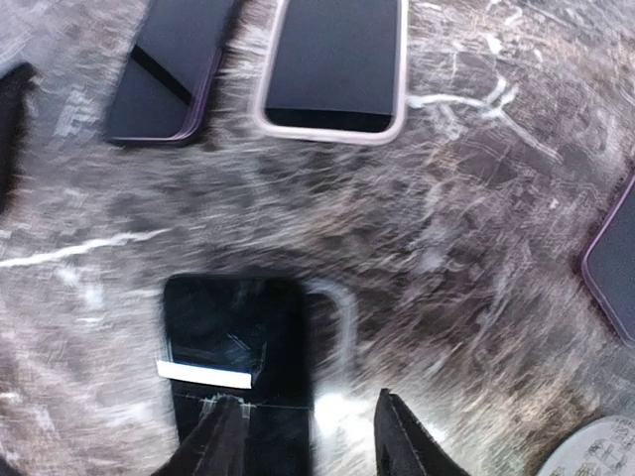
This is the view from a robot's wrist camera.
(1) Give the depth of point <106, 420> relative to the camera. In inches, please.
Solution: 6.8
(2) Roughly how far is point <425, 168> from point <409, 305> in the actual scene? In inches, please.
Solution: 2.7
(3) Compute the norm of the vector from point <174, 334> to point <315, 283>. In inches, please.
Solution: 3.1
